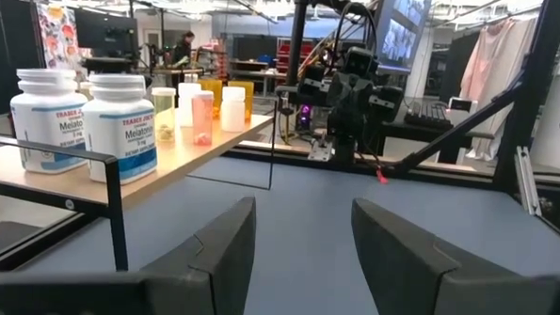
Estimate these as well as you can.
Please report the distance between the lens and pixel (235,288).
About 7.3 cm
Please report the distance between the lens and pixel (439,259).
About 6.3 cm
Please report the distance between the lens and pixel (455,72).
About 296.5 cm
